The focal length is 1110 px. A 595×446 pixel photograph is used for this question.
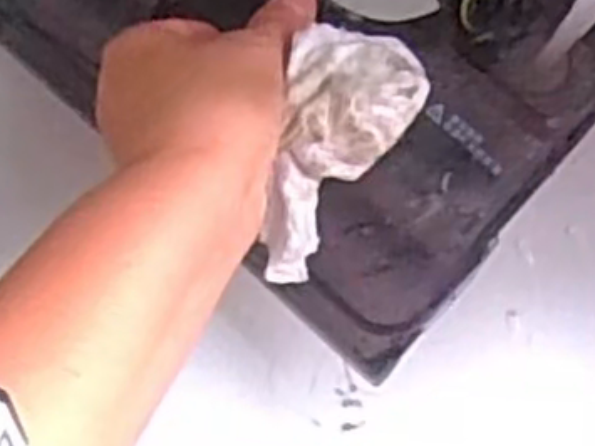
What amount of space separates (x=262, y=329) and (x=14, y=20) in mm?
198

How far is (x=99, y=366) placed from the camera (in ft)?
1.10

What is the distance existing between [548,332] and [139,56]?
0.991 ft

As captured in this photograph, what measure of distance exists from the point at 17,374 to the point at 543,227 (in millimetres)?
380

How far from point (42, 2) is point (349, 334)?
0.21m

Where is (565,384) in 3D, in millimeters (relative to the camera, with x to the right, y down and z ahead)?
(145, 87, 594)

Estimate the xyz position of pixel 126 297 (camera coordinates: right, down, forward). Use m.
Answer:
(-0.053, 0.023, 0.343)

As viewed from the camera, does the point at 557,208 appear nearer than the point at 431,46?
No

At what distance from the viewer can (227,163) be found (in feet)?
1.25

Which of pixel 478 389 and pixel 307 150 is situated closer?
pixel 307 150

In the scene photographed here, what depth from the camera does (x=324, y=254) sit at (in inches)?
18.64

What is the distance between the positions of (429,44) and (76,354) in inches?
8.57

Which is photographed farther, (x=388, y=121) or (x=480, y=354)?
(x=480, y=354)

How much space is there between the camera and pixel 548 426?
0.58 metres

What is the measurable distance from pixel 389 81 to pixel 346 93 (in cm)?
1.7

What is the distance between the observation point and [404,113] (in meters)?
0.43

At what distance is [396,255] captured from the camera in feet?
1.52

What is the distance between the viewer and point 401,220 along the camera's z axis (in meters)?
0.46

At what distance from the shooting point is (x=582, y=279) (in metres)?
0.61

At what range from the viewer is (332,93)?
16.81 inches

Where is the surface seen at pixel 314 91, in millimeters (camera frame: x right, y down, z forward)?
(7, -51, 430)
